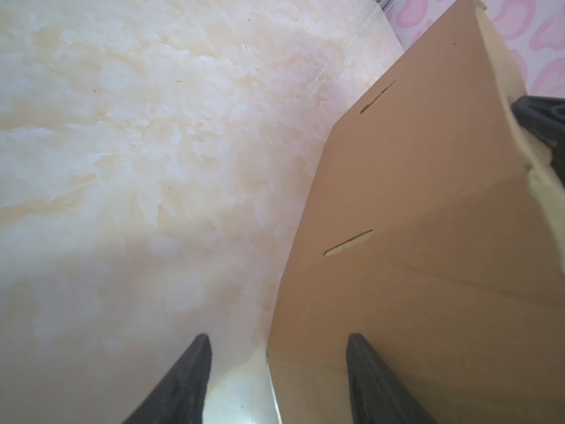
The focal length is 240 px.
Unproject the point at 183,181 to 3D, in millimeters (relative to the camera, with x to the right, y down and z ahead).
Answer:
(-73, -21, 171)

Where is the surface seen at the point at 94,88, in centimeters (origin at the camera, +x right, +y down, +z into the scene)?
(-12.9, -7.9, 16.0)

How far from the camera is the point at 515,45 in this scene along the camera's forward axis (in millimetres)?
465

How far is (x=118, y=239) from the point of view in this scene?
139mm

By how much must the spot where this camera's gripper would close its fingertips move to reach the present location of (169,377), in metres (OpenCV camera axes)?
(-0.031, -0.005, -0.024)

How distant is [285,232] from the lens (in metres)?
0.205

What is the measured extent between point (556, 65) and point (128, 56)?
26.51 inches

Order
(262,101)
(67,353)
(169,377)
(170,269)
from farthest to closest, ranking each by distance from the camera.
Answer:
(262,101) > (170,269) > (67,353) > (169,377)

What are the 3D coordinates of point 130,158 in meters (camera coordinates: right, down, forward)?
(-0.102, -0.034, 0.157)

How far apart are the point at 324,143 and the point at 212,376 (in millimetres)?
231

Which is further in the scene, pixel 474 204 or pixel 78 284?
pixel 78 284

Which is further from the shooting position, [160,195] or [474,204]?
[160,195]

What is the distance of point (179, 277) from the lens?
14.9 centimetres

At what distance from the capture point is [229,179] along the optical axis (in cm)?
19.2

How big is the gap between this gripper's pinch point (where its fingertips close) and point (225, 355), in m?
0.072

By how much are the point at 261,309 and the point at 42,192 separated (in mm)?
145

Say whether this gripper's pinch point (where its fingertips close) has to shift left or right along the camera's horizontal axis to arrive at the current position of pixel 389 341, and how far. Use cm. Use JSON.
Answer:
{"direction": "right", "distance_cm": 4.0}

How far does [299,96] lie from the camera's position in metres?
0.279

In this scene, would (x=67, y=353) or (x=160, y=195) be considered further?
(x=160, y=195)

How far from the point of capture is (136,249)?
142 millimetres

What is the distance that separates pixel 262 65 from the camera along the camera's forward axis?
10.36 inches

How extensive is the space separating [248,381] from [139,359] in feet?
0.217

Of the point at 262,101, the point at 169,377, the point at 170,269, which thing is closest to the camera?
the point at 169,377

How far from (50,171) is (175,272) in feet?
0.288

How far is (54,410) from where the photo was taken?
0.105 m

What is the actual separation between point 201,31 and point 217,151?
12.7cm

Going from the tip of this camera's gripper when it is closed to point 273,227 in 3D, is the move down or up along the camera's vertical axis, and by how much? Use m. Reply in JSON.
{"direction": "up", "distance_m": 0.038}
